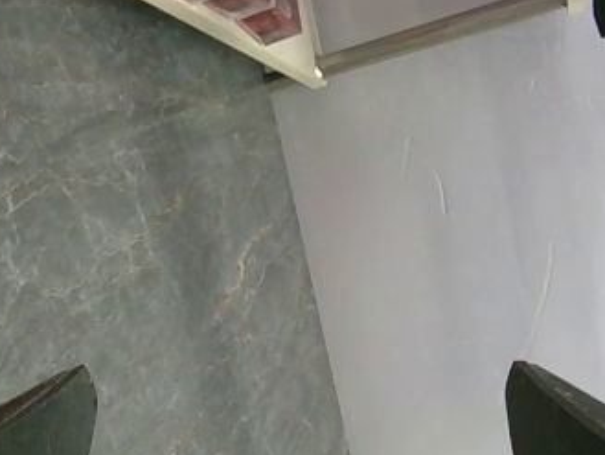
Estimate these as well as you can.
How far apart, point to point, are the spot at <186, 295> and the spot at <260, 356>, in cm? Around 13.3 centimetres.
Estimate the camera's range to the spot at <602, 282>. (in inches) Around 31.2 inches.
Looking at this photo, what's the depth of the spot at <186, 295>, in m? Around 0.587 metres.
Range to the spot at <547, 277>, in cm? Around 80.9 centimetres.
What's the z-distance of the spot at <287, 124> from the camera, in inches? Around 34.6 inches.
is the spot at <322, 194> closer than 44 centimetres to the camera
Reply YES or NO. NO.
